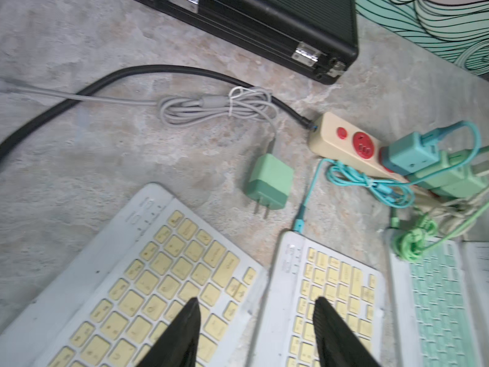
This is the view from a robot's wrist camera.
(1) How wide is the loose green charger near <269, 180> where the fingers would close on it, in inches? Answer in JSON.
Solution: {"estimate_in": 1.8}
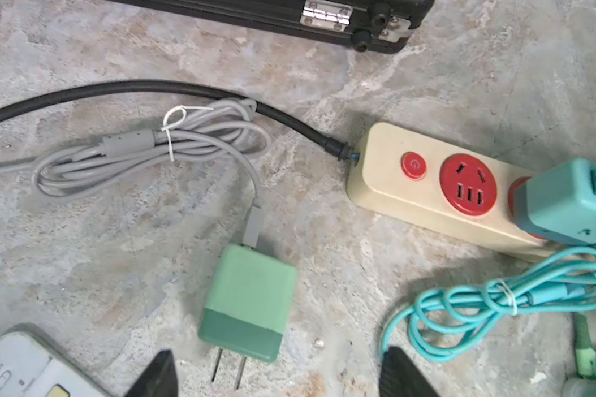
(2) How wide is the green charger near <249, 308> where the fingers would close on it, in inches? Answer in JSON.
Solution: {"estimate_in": 1.6}
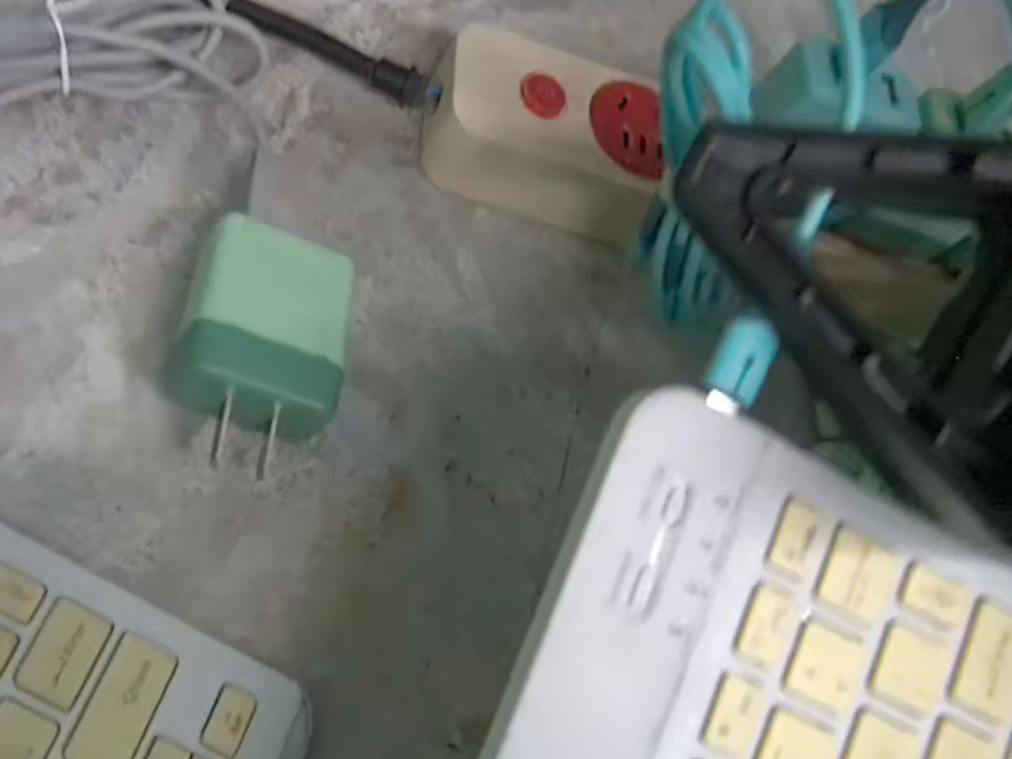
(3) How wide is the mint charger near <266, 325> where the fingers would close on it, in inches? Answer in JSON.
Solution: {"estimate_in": 1.7}
